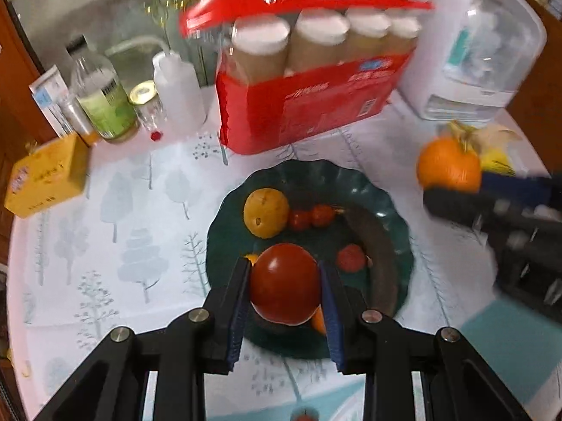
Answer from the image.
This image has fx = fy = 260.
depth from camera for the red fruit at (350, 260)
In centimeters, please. 27.4
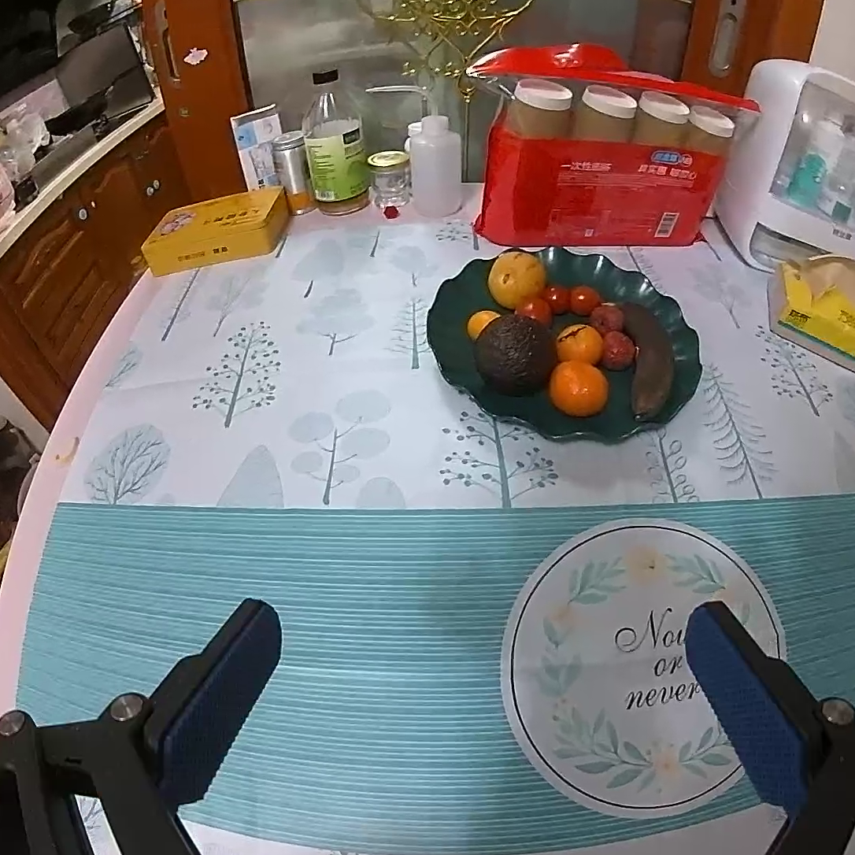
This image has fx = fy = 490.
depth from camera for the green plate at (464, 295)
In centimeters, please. 42.5
